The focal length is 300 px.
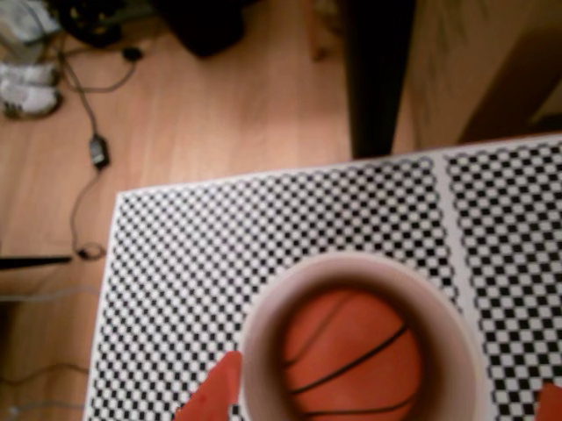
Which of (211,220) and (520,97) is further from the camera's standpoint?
(520,97)

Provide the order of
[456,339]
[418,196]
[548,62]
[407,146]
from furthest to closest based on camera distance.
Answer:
[407,146] > [548,62] > [418,196] > [456,339]

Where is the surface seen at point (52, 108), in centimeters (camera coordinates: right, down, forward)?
(-80.8, -38.1, 108.1)

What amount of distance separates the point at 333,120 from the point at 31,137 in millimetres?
1066

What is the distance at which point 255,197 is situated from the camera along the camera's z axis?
24.6cm

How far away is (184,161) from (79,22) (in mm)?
724

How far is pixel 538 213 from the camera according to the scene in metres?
0.20

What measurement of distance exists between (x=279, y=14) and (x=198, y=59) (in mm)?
303

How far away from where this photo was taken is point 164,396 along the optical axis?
221mm

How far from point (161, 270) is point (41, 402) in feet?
2.97

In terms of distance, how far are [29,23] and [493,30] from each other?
1567 mm

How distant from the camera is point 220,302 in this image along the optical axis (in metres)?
0.23

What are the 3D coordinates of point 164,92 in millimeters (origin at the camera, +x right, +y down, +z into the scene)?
(-378, -405, 1008)

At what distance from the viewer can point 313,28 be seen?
0.87 metres

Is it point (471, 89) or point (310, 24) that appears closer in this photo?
point (471, 89)

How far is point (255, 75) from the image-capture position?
94.8 centimetres

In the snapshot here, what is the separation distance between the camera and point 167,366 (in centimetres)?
22.6

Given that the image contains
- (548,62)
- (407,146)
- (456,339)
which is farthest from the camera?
(407,146)

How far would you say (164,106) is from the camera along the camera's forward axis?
993 millimetres

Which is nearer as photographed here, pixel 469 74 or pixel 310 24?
pixel 469 74

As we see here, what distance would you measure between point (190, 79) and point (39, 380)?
987 mm

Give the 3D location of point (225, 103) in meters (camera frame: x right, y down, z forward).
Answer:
(-0.168, -0.347, 0.944)

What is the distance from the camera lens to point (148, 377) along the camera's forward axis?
0.746 feet
